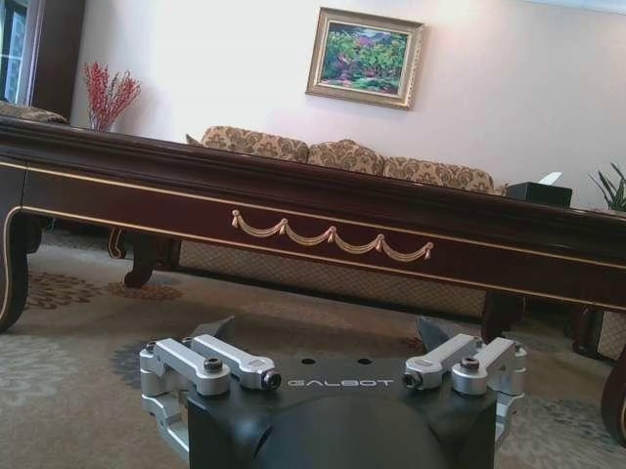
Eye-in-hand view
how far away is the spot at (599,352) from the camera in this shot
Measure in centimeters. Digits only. 163.9
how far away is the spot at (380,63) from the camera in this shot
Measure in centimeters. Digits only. 288.1
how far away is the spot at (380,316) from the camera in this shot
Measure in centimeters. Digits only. 185.2
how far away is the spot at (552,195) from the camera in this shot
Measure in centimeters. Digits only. 101.2
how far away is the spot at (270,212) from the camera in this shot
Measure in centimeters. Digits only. 86.3
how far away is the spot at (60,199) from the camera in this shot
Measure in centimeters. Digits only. 87.9
